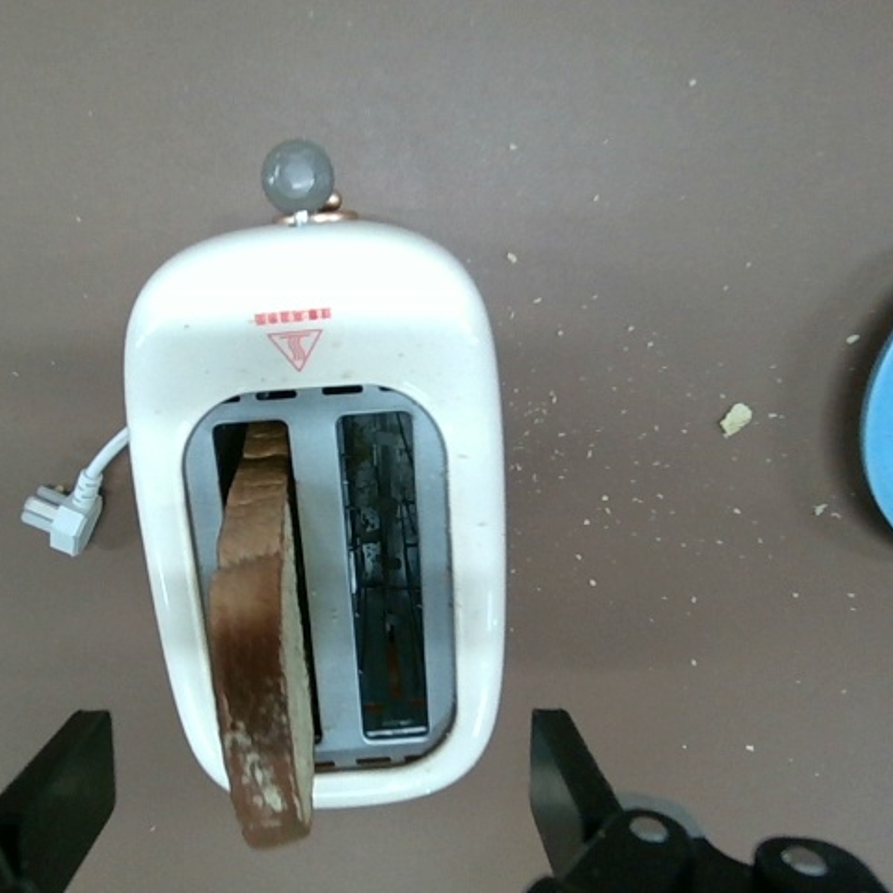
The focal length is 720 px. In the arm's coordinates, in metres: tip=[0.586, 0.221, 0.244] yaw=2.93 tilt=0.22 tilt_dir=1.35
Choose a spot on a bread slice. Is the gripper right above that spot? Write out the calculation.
Bread slice: at (257, 640)
Going straight down, the gripper lands at: (339, 551)
Error right in the picture ≈ -0.019 m
Error up in the picture ≈ 0.005 m (as if seen from straight overhead; perspective puts the point's pixel below the landing spot)
Picture right, in the arm's axes = (cos(yaw), sin(yaw)) = (cos(2.93), sin(2.93)) = (-0.978, 0.210)
Picture up, in the arm's axes = (-sin(yaw), cos(yaw)) = (-0.210, -0.978)
Move = error right × picture right + error up × picture up = -0.019 × (-0.978, 0.210) + 0.005 × (-0.210, -0.978) = (0.018, -0.009) m
Goal = tip + move = (0.586, 0.221) + (0.018, -0.009) = (0.604, 0.212) m
Length of the move = √(0.018² + (-0.009)²) = 0.02012 m
Lined up (within 0.02 m)? 0.02012 ≥ 0.02, so no
